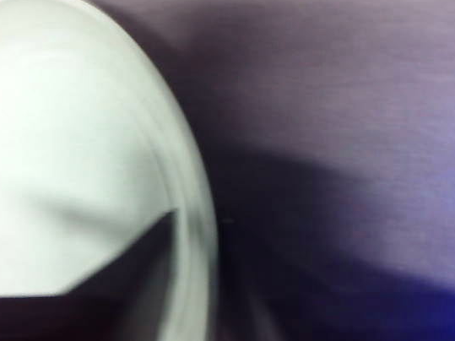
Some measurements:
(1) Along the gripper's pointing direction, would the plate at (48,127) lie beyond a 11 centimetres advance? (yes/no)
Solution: No.
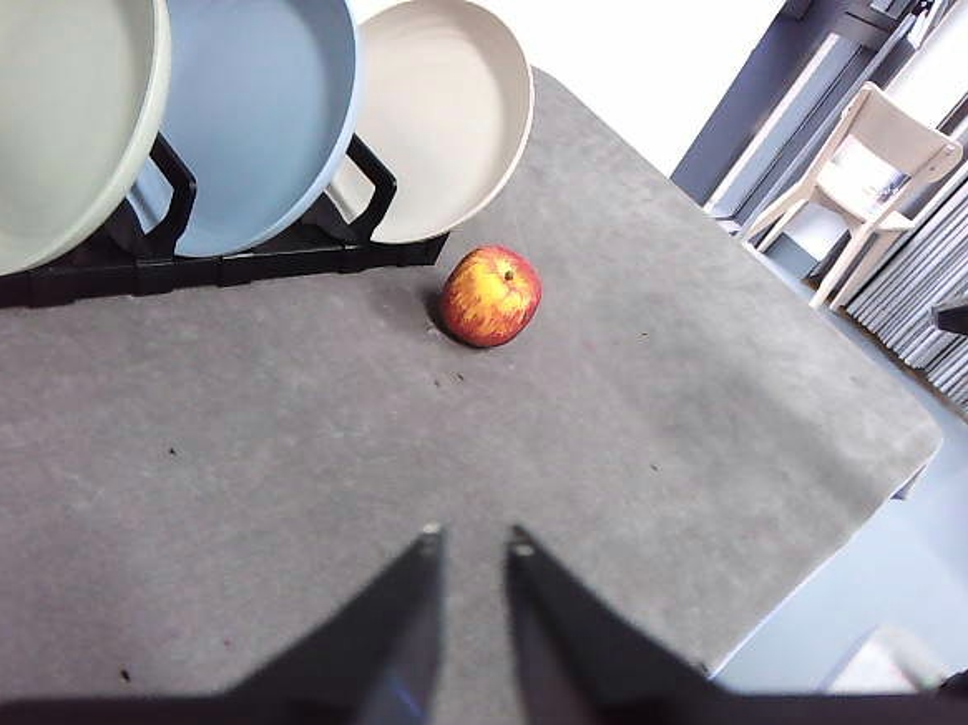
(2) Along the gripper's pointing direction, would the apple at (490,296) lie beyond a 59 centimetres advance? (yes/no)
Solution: No.
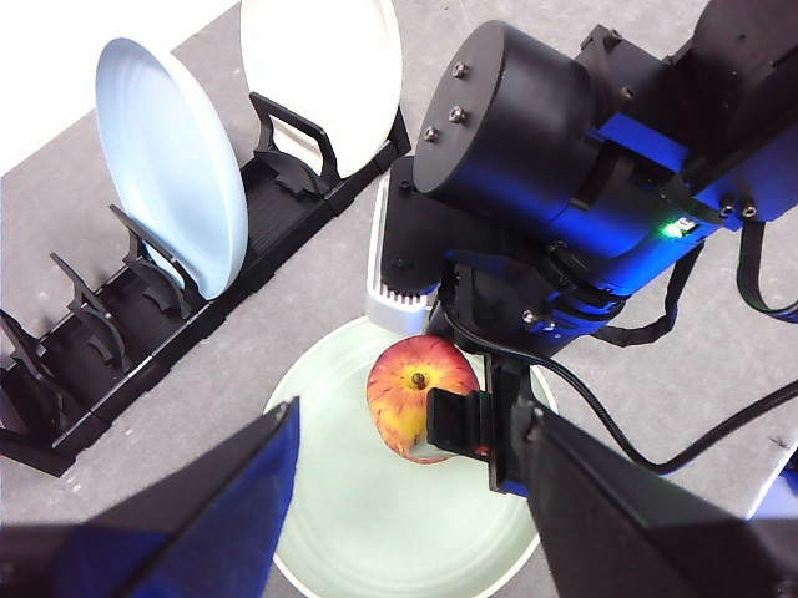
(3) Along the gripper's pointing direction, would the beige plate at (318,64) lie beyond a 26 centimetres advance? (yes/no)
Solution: Yes.
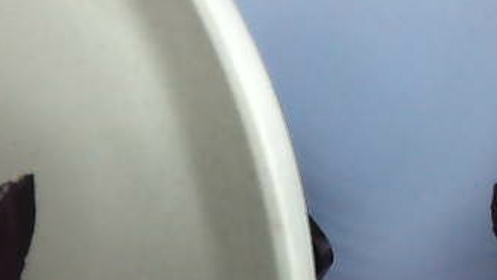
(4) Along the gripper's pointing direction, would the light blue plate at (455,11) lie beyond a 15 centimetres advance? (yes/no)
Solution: No.
